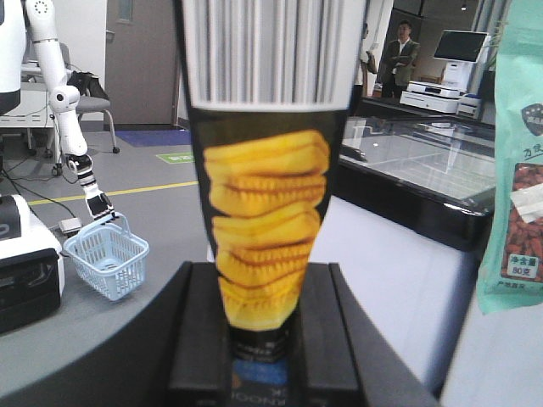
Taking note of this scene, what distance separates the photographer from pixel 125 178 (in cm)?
308.0

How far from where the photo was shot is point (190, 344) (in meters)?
0.083

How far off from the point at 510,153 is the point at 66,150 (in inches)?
62.64

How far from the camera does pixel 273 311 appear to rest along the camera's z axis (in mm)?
88

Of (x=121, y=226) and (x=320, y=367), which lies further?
(x=121, y=226)

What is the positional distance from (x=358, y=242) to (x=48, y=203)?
2.107m

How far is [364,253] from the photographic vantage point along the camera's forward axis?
0.998 m

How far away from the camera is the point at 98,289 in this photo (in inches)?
65.18

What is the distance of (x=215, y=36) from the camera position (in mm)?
71

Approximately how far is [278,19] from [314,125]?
1.9 centimetres

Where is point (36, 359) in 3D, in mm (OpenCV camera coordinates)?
(-730, 563, 1356)

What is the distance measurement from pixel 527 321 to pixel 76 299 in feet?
5.034

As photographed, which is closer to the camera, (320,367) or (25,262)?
(320,367)

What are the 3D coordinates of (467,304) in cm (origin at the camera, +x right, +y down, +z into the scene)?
(40.9, 23.8, 84.1)

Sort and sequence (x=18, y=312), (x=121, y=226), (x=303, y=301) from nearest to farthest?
1. (x=303, y=301)
2. (x=18, y=312)
3. (x=121, y=226)

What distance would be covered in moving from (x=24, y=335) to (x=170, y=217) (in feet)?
3.793

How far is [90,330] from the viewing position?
152.2 centimetres

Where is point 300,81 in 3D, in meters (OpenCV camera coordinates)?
(0.007, -0.018, 0.073)

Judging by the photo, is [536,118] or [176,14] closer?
[176,14]

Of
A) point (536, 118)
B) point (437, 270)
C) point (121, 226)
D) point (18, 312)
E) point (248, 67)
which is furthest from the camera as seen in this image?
point (121, 226)

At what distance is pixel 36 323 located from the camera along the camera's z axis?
1.512 metres

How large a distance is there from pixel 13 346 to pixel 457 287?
137.6 centimetres

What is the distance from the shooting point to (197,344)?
3.26 inches
